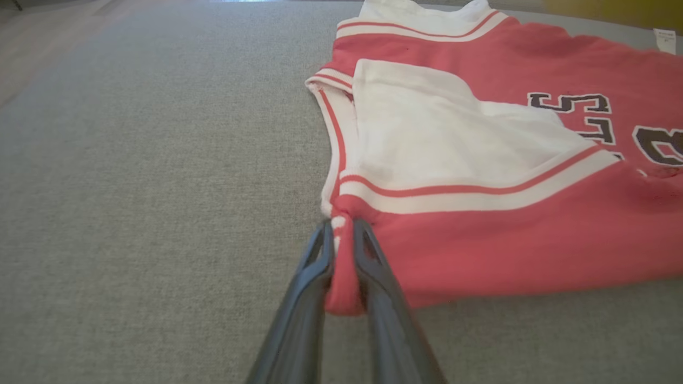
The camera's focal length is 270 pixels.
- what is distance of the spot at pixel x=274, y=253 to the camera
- around 12.5 cm
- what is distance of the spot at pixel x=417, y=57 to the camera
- around 21.3 cm
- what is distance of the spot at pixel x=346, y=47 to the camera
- around 22.0 cm
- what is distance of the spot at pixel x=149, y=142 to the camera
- around 16.2 cm
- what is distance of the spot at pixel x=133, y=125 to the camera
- around 17.2 cm
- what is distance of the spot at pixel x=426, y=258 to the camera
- around 11.7 cm
